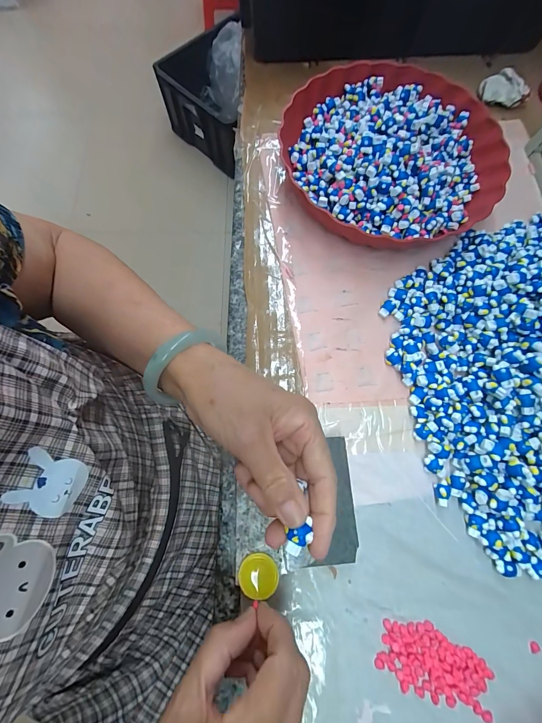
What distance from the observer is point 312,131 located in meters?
0.36

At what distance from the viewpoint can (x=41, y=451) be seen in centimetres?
17.8

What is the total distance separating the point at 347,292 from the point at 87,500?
0.960 ft

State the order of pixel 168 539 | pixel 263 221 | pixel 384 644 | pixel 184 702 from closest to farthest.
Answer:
pixel 184 702 < pixel 384 644 < pixel 168 539 < pixel 263 221

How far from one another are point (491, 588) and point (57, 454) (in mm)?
346

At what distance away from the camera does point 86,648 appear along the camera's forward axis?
0.904 ft

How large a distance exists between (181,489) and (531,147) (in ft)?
1.99

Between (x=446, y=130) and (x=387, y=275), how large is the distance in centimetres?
20.7

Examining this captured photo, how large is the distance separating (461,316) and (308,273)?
0.538ft

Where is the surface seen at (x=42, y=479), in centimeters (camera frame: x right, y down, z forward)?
(-13.1, 6.7, 17.7)

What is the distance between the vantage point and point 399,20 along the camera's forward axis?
42.9 centimetres

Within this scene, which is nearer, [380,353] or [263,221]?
[380,353]

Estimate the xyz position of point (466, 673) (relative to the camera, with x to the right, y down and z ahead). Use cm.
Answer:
(15.1, 24.0, 23.9)

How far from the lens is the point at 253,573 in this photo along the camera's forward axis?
0.746ft

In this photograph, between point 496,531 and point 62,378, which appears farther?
point 496,531

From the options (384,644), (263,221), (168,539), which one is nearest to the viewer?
(384,644)

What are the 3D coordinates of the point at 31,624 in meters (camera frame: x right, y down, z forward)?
(-0.128, 0.141, 0.166)

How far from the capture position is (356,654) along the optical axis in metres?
0.24

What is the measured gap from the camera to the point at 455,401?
291mm

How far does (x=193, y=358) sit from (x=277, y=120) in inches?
14.86

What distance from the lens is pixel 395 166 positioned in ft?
1.04

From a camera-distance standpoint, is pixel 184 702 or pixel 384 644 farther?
pixel 384 644

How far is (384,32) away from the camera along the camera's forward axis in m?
0.46
